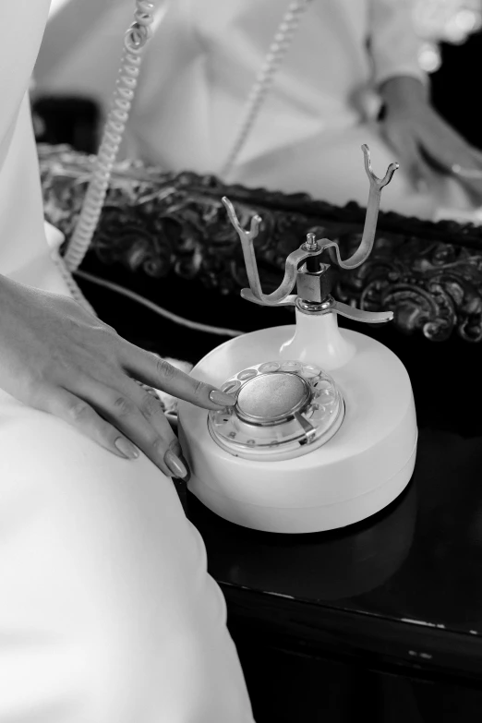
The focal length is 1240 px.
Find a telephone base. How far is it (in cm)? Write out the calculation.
Pixel: (319, 470)
Edge pixels: (192, 472), (415, 420)
Size in the image = sqrt((415 - 192)**2 + (472 - 420)**2) = 229 px
True size ~ 14.7 cm
Depth = focal length * true size / size in the image = 1240 * 14.7 / 229 = 79.6 cm
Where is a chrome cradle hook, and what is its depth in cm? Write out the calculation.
Pixel: (313, 252)
Edge pixels: (241, 295), (398, 165)
Size in the image = sqrt((398 - 241)**2 + (295 - 165)**2) = 204 px
True size ~ 13.0 cm
Depth = focal length * true size / size in the image = 1240 * 13.0 / 204 = 79.0 cm
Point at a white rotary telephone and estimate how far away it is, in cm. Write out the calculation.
Pixel: (304, 403)
Edge pixels: (282, 531), (365, 146)
Size in the image = sqrt((365 - 282)**2 + (531 - 146)**2) = 394 px
True size ~ 25.3 cm
Depth = focal length * true size / size in the image = 1240 * 25.3 / 394 = 79.6 cm
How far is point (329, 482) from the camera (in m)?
0.773
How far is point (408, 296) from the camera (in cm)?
95.1
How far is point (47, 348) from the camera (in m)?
0.783
